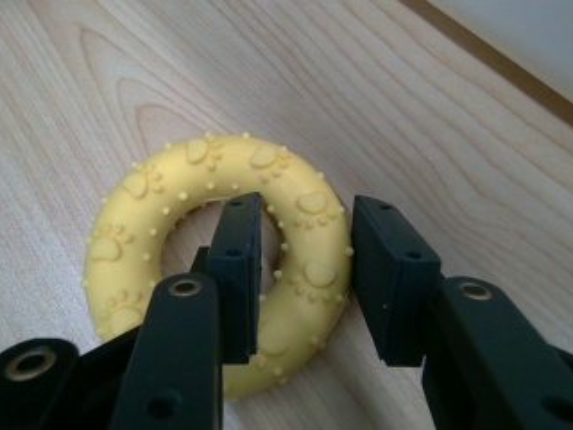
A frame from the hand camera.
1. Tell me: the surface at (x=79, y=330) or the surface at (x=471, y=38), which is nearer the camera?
surface at (x=79, y=330)
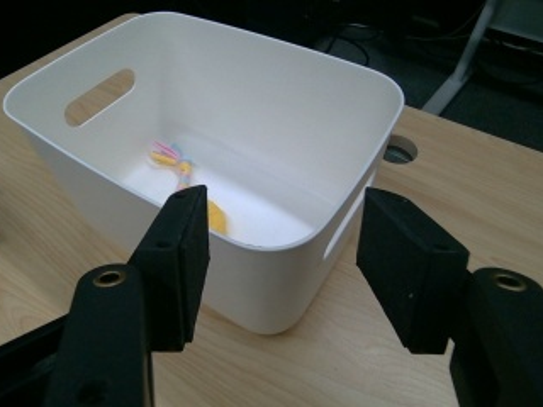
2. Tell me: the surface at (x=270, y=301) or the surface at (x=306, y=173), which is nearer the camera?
surface at (x=270, y=301)
